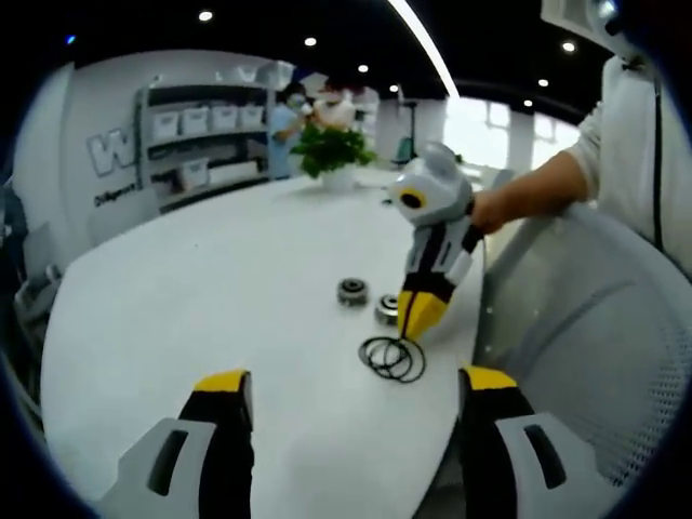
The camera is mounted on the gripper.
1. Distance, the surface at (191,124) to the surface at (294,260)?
approx. 2105 mm
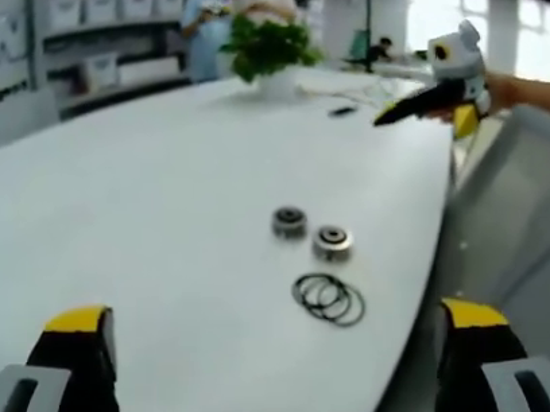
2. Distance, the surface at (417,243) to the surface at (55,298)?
approx. 403 mm
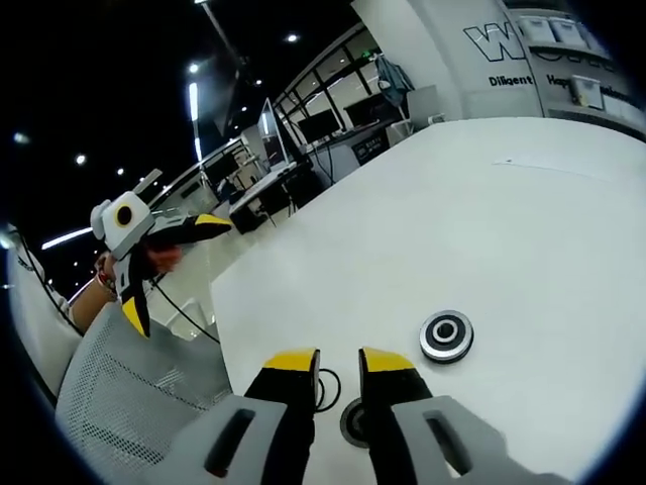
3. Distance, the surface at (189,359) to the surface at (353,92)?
approx. 4151 mm
